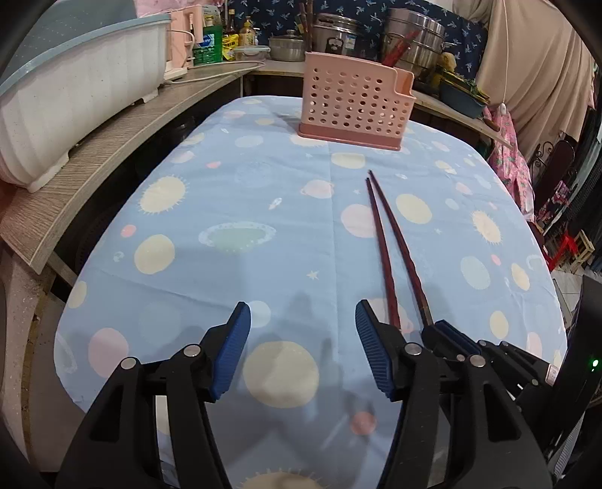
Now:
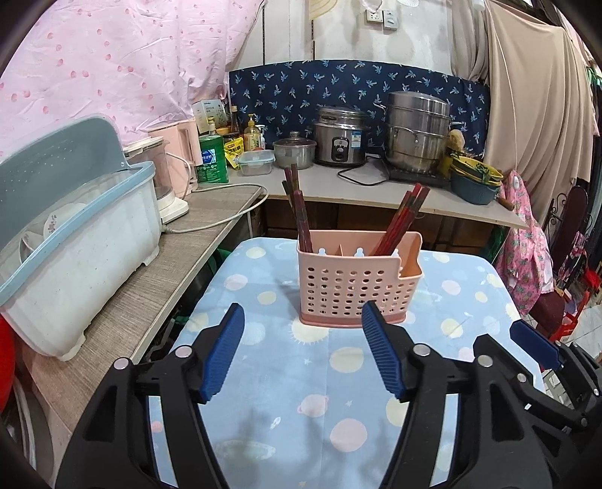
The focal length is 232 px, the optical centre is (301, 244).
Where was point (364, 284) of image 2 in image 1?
[365, 90]
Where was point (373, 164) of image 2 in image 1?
hidden
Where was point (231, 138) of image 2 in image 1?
[227, 34]
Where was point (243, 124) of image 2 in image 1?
[238, 27]
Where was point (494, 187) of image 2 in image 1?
[481, 103]
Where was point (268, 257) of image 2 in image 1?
[264, 103]
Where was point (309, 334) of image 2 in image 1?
[308, 142]
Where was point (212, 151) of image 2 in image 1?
[211, 35]
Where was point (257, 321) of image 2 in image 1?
[255, 134]
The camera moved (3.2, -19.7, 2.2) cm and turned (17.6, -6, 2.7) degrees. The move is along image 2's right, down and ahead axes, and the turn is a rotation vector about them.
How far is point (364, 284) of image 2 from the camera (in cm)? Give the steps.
In image 1: (365, 90)
Lens distortion: too large to triangulate
Depth by eye ≈ 30.8 cm
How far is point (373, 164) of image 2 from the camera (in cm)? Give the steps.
In image 1: hidden, so can't triangulate
Depth by eye ≈ 104.6 cm
